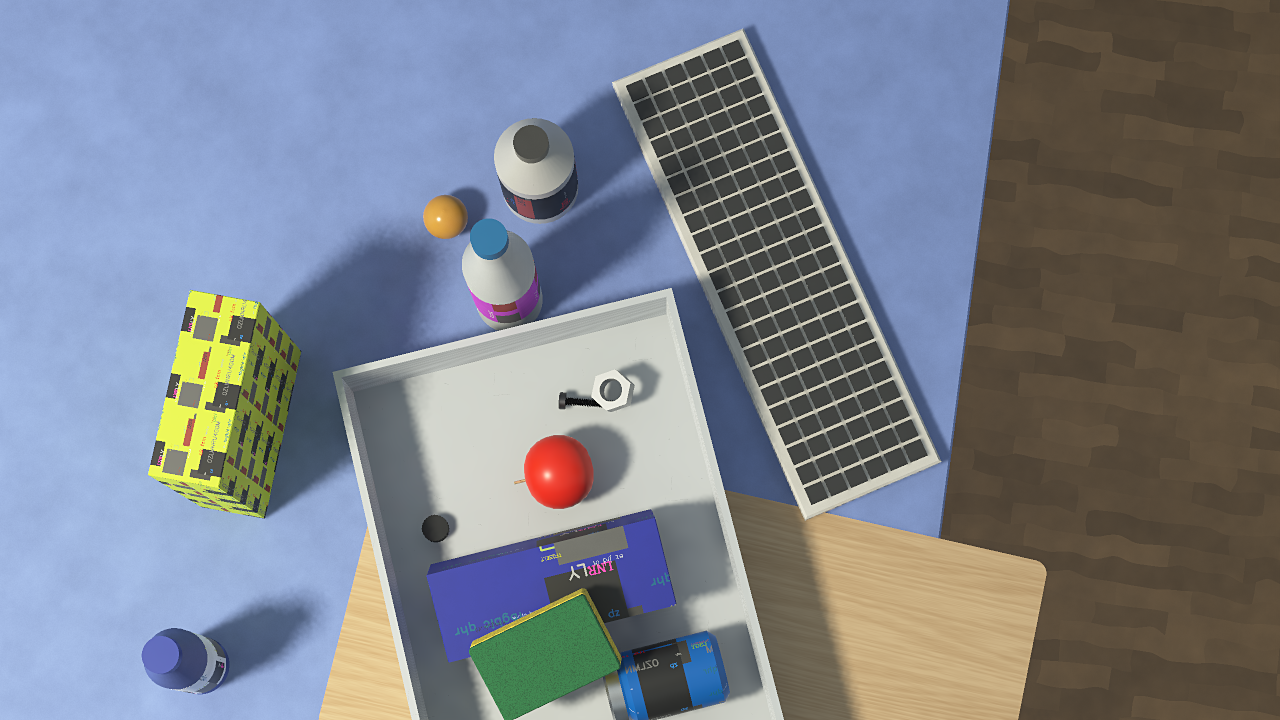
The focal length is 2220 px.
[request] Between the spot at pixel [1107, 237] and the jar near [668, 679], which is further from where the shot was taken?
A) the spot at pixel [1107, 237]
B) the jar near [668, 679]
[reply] A
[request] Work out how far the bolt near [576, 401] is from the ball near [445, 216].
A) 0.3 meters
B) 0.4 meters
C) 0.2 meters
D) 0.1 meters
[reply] C
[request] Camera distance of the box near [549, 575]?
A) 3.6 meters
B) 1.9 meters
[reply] B
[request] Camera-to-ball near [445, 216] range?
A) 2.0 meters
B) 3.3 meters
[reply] A
